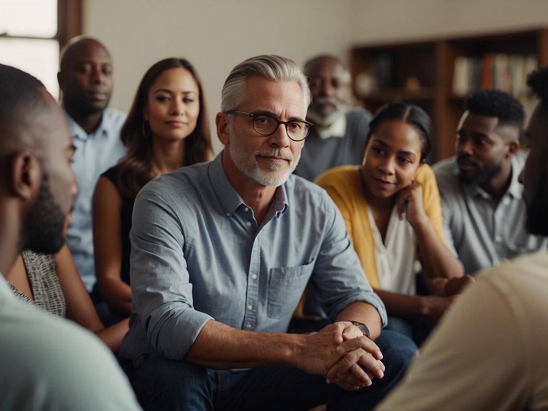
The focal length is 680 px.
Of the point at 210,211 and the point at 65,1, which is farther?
the point at 65,1

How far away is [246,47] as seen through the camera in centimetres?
586

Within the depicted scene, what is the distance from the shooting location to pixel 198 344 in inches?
65.9

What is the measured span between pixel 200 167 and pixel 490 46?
4430 mm

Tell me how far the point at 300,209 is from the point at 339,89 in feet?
7.52

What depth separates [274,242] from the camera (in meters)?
1.95

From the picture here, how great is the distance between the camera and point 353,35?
6572mm

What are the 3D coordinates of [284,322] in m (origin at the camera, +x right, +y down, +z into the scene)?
(0.03, 0.35, 2.01)

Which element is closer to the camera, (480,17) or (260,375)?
(260,375)

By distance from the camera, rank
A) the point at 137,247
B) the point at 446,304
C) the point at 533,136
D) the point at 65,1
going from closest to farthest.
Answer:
the point at 533,136 < the point at 137,247 < the point at 446,304 < the point at 65,1

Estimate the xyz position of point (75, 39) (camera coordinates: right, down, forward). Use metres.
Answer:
(-0.97, -0.81, 3.32)

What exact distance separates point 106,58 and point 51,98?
2277 mm

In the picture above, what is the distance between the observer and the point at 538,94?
1.13 metres

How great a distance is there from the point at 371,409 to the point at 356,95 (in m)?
4.80

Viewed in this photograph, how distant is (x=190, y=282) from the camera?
1.86m

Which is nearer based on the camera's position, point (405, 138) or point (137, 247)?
point (137, 247)

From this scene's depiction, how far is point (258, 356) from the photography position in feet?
5.48

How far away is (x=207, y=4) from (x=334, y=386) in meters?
4.42

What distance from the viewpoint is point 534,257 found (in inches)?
38.2

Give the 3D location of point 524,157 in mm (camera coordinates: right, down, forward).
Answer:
(1176, -228, 3158)

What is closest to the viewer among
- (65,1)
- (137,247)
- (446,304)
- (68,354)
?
(68,354)

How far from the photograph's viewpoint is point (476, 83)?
554 centimetres

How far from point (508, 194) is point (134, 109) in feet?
5.24
